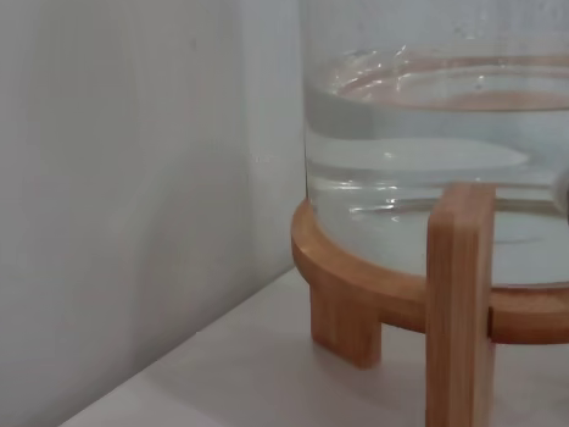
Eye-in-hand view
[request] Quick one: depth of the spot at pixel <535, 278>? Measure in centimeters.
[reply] About 23.6 centimeters
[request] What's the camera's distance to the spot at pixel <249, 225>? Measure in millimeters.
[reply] About 447 millimeters
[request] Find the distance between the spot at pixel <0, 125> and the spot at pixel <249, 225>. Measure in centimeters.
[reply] About 17.7 centimeters
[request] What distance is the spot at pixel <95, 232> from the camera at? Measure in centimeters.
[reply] About 35.4 centimeters
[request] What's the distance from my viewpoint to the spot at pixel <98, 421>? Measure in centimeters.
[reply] About 34.3 centimeters
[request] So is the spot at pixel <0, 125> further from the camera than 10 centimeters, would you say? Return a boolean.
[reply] True
